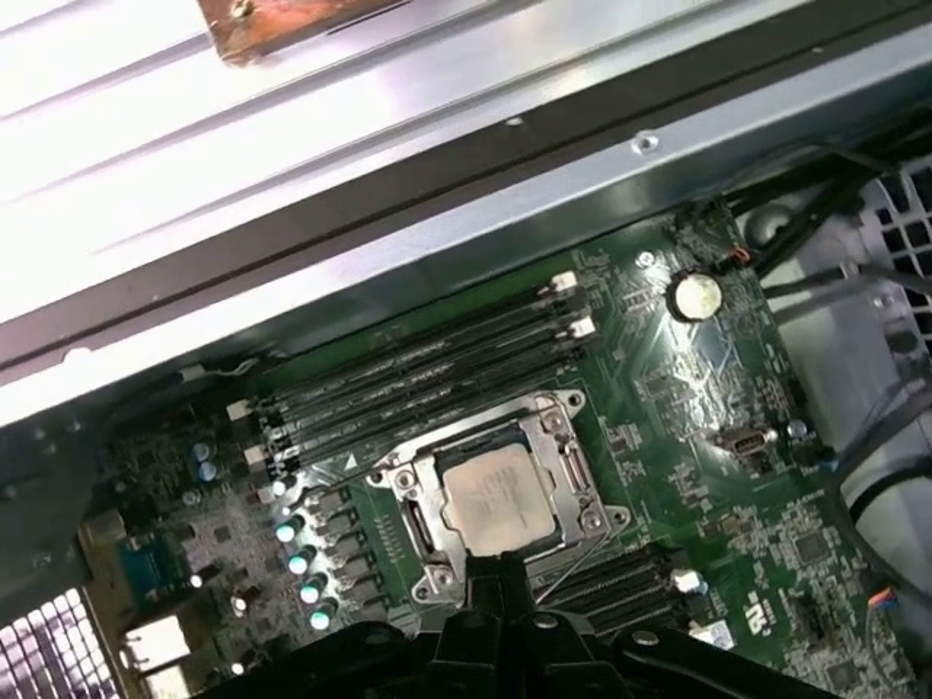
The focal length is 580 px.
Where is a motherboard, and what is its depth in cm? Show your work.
Location: (593, 414)
Edges: (187, 672), (817, 437)
Span in pixels = sqrt((817 - 187)**2 + (672 - 437)**2) = 672 px
Real span ~ 28.8 cm
Depth = focal length * real span / span in pixels = 580 * 28.8 / 672 = 24.9 cm
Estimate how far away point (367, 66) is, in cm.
28.2
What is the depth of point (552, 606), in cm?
25.2
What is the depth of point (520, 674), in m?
0.107
